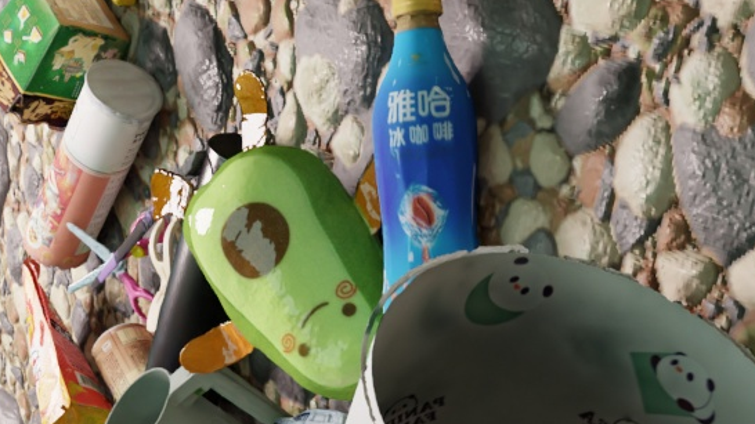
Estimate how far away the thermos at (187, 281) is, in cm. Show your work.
Edge pixels: (228, 132), (178, 367)
Actual span across the line of sight ≈ 19.0 cm
Apparent span = √((228 − 178)² + (367 − 132)²) = 240 px
Focal length ≈ 1270 px
Distance from the camera = focal length × actual span ÷ apparent span = 1270 × 19.0 ÷ 240 = 100.5 cm
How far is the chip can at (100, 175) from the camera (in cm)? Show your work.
Edge pixels: (133, 64), (55, 266)
Actual span across the line of sight ≈ 20.0 cm
Apparent span = √((133 − 55)² + (266 − 64)²) = 217 px
Distance from the camera = focal length × actual span ÷ apparent span = 1270 × 20.0 ÷ 217 = 117.1 cm
